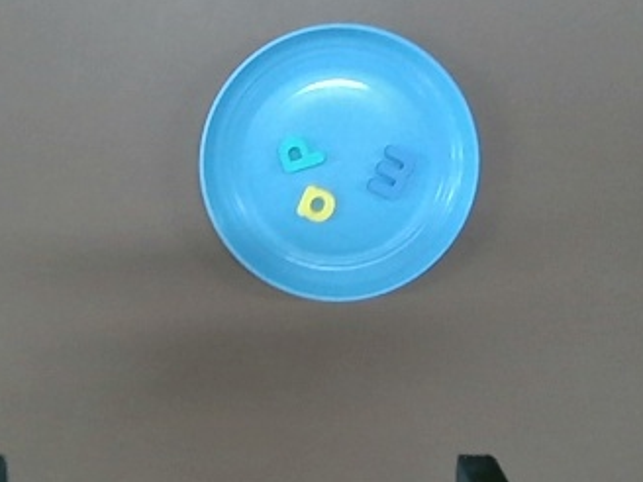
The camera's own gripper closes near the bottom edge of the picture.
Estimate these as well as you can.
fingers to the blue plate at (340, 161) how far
401mm
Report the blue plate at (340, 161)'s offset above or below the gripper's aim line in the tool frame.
up: 45mm
